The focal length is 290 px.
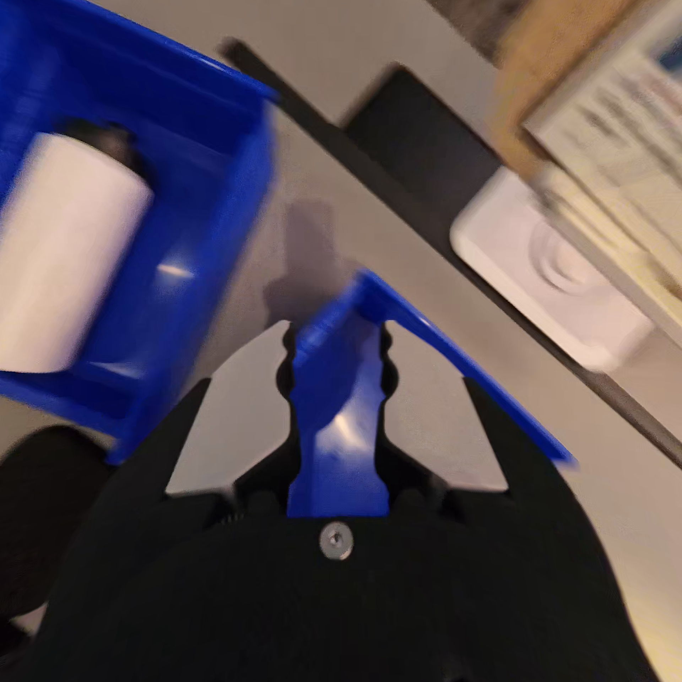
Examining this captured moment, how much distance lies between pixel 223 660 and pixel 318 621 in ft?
0.04

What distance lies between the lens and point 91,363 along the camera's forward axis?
0.29 meters

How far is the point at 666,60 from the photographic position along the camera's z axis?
11.6 cm

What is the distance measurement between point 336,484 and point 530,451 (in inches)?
10.71

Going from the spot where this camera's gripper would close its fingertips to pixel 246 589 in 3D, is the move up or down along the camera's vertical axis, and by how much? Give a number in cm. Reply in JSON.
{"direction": "down", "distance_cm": 4.5}

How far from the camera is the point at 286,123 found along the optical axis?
0.29 meters

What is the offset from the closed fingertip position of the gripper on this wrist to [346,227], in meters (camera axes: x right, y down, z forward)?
(0.007, -0.113, 0.153)

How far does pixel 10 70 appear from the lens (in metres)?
0.22

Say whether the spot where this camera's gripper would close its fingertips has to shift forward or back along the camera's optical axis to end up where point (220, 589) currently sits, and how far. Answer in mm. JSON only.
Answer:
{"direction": "back", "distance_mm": 101}

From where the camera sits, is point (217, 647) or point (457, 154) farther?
point (457, 154)

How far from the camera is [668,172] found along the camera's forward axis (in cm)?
13.6

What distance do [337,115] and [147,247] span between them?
23.8 cm

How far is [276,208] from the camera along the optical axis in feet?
0.97

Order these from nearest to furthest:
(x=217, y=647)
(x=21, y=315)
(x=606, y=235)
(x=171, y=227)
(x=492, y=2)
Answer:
1. (x=217, y=647)
2. (x=606, y=235)
3. (x=21, y=315)
4. (x=171, y=227)
5. (x=492, y=2)

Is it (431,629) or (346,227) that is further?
(346,227)

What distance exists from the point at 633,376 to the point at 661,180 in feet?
0.88

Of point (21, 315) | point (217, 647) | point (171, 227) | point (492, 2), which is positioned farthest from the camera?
point (492, 2)

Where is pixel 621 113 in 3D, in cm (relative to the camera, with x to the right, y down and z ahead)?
(13.0, -10.6, 13.2)

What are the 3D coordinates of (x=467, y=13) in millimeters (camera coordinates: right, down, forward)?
(447, -1153, 1007)

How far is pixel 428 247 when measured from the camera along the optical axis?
0.30 meters

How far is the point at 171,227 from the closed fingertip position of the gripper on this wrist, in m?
0.25

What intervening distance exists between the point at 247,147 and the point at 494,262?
25.4cm

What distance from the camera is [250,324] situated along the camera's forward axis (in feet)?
0.98

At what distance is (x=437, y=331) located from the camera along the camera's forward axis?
0.660ft

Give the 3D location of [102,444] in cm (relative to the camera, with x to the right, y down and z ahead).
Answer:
(-24.7, 10.7, 29.6)

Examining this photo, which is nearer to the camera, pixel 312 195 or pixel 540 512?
pixel 540 512

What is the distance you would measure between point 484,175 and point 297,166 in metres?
0.20
